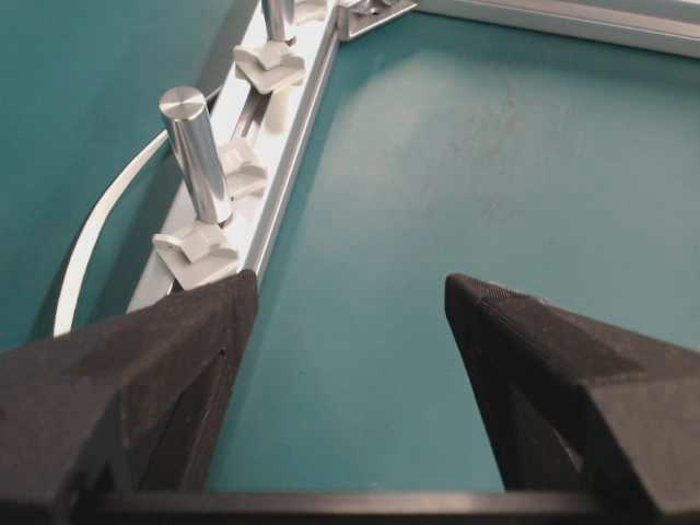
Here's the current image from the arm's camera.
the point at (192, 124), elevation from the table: 8 centimeters
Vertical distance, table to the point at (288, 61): 4 centimeters
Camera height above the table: 22 centimeters
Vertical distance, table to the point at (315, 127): 0 centimeters
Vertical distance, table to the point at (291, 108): 3 centimeters
